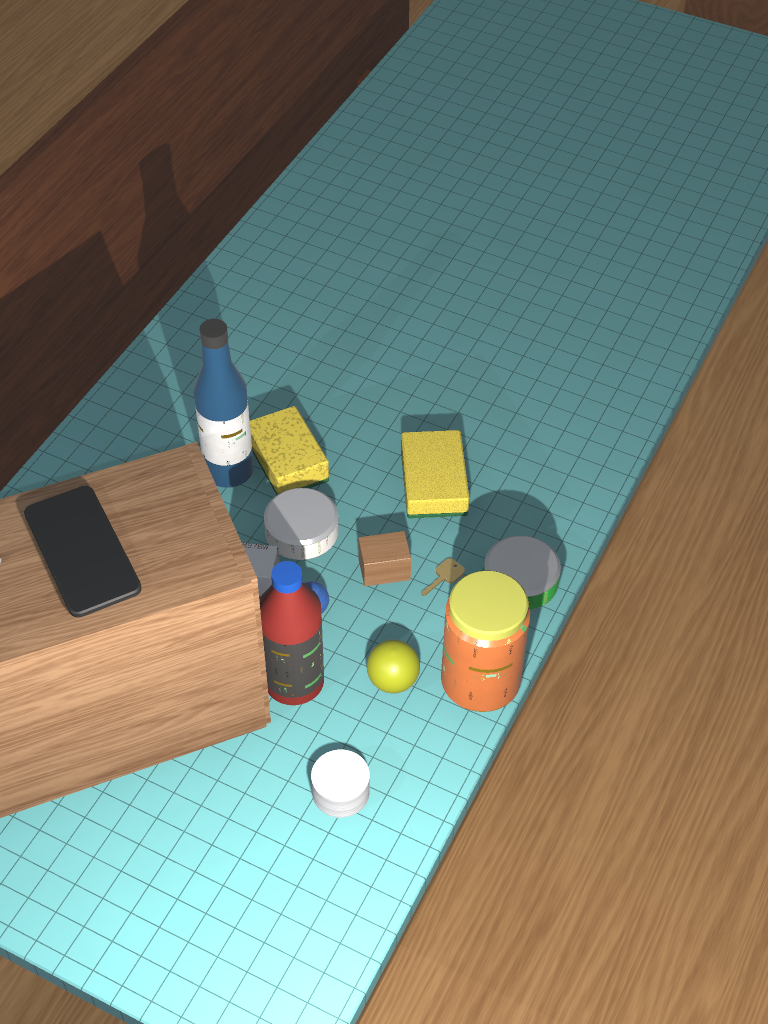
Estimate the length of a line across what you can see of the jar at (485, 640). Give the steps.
Physical size ≈ 8.2 cm
Edges: (444, 638), (525, 643)
Apparent size = sqrt((525 - 444)^2 + (643 - 638)^2) = 81 px
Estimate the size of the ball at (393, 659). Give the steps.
Physical size ≈ 5.5 cm
Edges: (393, 639), (393, 692)
Apparent size = 692 - 639 = 53 px
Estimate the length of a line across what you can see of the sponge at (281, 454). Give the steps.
Physical size ≈ 7.0 cm
Edges: (261, 466), (313, 437)
Apparent size = sqrt((313 - 261)^2 + (466 - 437)^2) = 60 px
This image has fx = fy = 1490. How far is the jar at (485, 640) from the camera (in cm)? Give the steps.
Depth = focal length * physical size / apparent size = 1490 * 8.2 / 81 = 150.8 cm
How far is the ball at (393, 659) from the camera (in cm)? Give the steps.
Depth = focal length * physical size / apparent size = 1490 * 5.5 / 53 = 154.6 cm
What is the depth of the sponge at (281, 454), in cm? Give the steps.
Depth = focal length * physical size / apparent size = 1490 * 7.0 / 60 = 173.8 cm
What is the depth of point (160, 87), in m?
2.006
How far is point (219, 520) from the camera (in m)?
1.416
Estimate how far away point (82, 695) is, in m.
1.396
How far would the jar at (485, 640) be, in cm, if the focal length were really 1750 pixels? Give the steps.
Depth = focal length * physical size / apparent size = 1750 * 8.2 / 81 = 177.2 cm
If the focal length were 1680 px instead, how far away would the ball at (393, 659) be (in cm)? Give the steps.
Depth = focal length * physical size / apparent size = 1680 * 5.5 / 53 = 174.3 cm
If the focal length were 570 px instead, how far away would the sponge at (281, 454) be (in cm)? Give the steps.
Depth = focal length * physical size / apparent size = 570 * 7.0 / 60 = 66.5 cm
